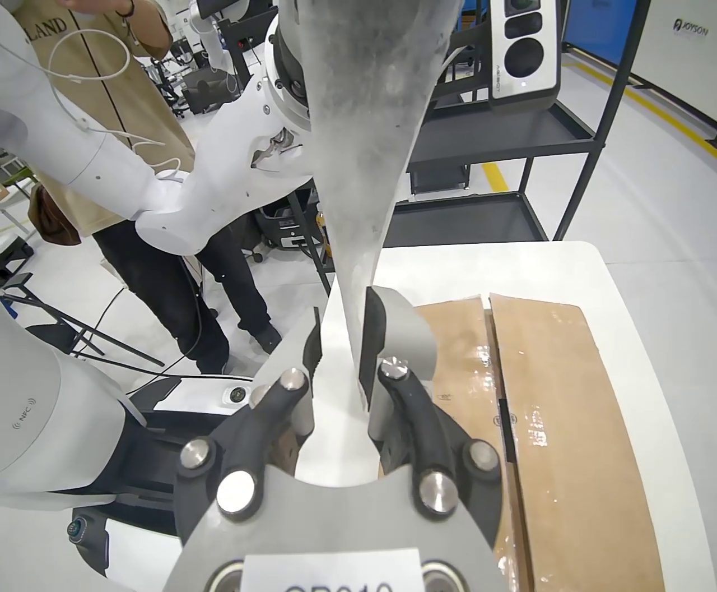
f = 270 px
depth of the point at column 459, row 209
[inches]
42.0 inches
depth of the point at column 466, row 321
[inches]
13.3 inches
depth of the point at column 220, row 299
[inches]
61.2 inches
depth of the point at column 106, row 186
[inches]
14.0 inches
